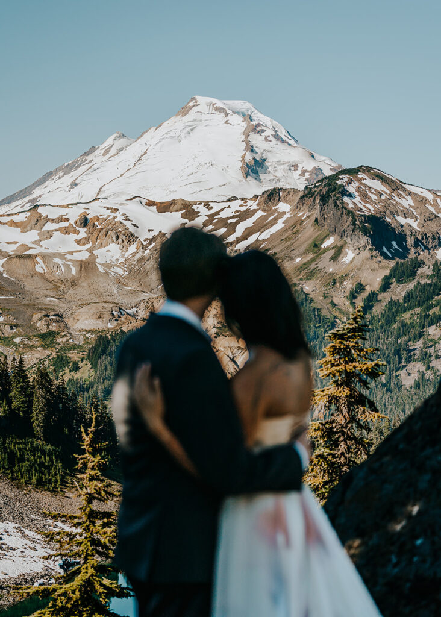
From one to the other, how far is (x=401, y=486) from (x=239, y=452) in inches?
73.8

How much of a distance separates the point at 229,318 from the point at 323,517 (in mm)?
1014

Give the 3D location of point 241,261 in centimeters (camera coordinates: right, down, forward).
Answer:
(10, -22, 245)

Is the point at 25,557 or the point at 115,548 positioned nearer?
the point at 115,548

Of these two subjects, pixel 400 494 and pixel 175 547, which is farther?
pixel 400 494

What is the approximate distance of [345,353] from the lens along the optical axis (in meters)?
16.2

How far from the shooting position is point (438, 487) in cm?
323

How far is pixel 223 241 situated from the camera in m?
2.67

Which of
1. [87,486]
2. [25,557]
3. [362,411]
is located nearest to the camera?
[87,486]

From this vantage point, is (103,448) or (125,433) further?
(103,448)

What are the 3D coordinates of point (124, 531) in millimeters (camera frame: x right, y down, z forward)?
(-400, 927, 2232)

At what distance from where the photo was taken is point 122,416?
222cm

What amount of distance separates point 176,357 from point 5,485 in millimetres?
74450

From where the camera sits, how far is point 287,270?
8.86 ft

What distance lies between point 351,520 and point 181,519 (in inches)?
81.8

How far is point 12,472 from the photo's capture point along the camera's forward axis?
2815 inches

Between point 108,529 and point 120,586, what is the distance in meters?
1.69

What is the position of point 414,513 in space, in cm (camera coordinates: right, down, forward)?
(119, 125, 328)

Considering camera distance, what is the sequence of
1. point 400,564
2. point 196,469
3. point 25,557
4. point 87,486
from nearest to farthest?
point 196,469
point 400,564
point 87,486
point 25,557

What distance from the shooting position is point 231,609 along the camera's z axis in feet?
7.02

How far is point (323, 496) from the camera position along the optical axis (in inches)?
613

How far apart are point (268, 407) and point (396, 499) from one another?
5.50 ft

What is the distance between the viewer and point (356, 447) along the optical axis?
17.0 m
